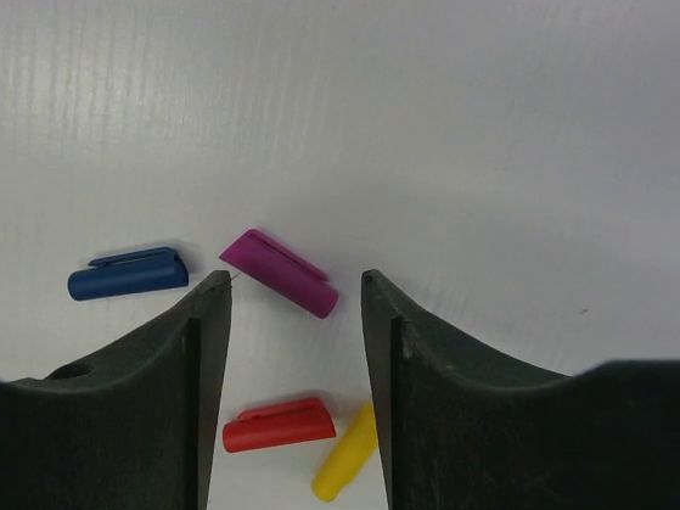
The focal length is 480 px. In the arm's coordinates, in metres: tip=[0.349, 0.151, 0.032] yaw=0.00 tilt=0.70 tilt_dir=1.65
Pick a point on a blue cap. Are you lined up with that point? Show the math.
Blue cap: pixel (149, 270)
Where the gripper would land if lowered straight down: (297, 269)
Gap right in the picture ≈ -0.051 m
Gap up in the picture ≈ -0.001 m
Picture right, in the arm's axes = (cos(yaw), sin(yaw)) = (cos(0.00), sin(0.00)) = (1.000, 0.000)
Picture up, in the arm's axes = (-sin(yaw), cos(yaw)) = (0.000, 1.000)
Move = gap right * picture right + gap up * picture up = -0.051 * (1.000, 0.000) + (-0.001) * (0.000, 1.000) = (-0.051, -0.001) m
New position = tip + move = (0.349, 0.151) + (-0.051, -0.001) = (0.298, 0.150) m
Length of the move = sqrt((-0.051)^2 + (-0.001)^2) = 0.051 m
Lined up (within 0.02 m)? 0.051 >= 0.02, so no
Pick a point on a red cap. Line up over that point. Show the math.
Red cap: pixel (303, 420)
Where the gripper would land if lowered straight down: (297, 269)
Gap right in the picture ≈ 0.002 m
Gap up in the picture ≈ -0.058 m
Picture right, in the arm's axes = (cos(yaw), sin(yaw)) = (cos(0.00), sin(0.00)) = (1.000, 0.000)
Picture up, in the arm's axes = (-sin(yaw), cos(yaw)) = (0.000, 1.000)
Move = gap right * picture right + gap up * picture up = 0.002 * (1.000, 0.000) + (-0.058) * (0.000, 1.000) = (0.002, -0.058) m
New position = tip + move = (0.349, 0.151) + (0.002, -0.058) = (0.351, 0.093) m
Length of the move = sqrt(0.002^2 + (-0.058)^2) = 0.058 m
Lined up already (within 0.02 m)? 0.058 >= 0.02, so no
